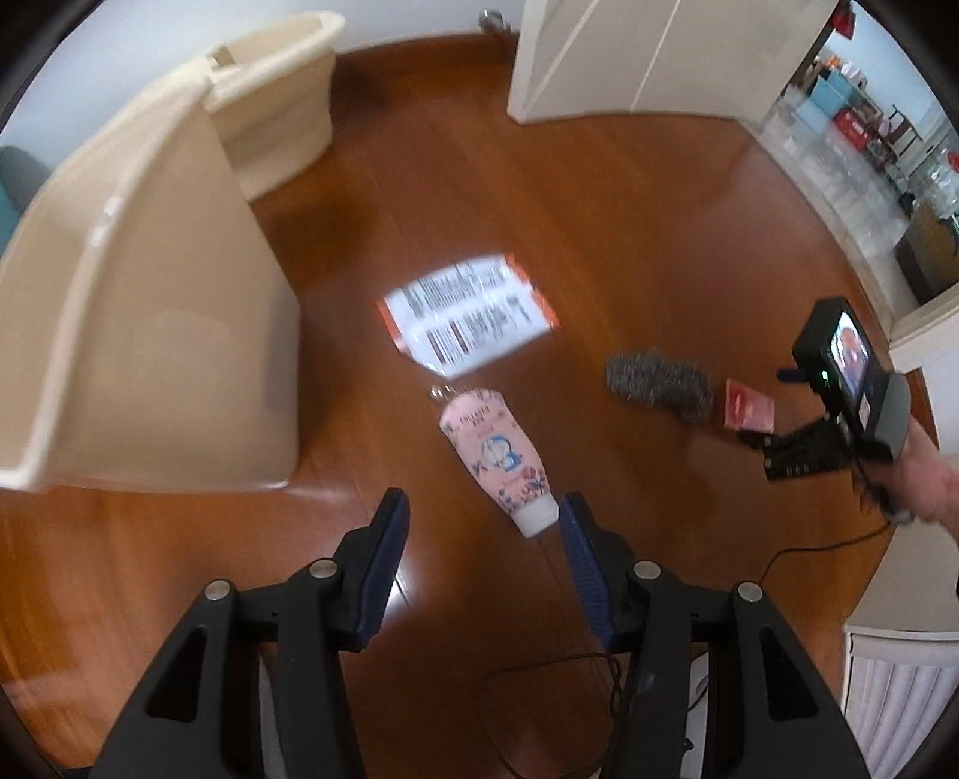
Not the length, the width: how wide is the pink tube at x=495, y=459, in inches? ~2.1 in
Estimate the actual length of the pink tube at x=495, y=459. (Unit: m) ~0.137 m
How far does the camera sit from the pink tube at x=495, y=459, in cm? ~28.6 cm
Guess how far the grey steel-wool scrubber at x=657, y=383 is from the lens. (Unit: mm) ~336 mm
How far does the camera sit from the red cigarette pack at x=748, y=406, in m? ~0.334 m
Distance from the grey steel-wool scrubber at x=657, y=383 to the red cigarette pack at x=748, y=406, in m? ~0.130 m
